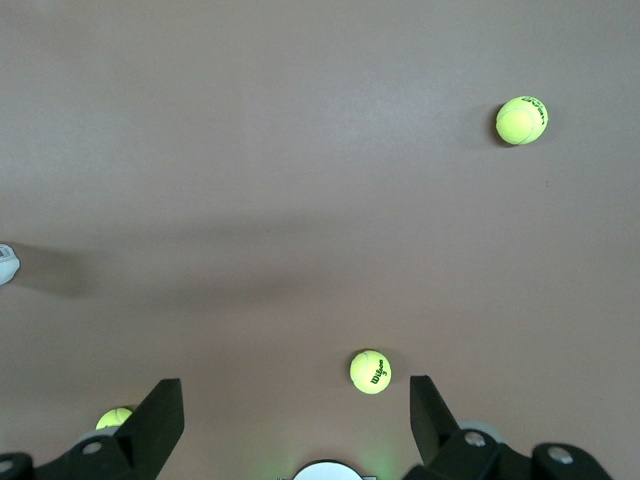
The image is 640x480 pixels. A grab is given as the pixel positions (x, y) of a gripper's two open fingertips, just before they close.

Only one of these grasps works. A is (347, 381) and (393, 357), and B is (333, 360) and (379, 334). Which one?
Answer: A

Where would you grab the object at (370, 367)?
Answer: [[345, 373], [395, 365]]

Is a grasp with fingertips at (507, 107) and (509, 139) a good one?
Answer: No

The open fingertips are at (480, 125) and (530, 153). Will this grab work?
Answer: No

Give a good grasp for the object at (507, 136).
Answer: [[515, 91], [520, 151]]

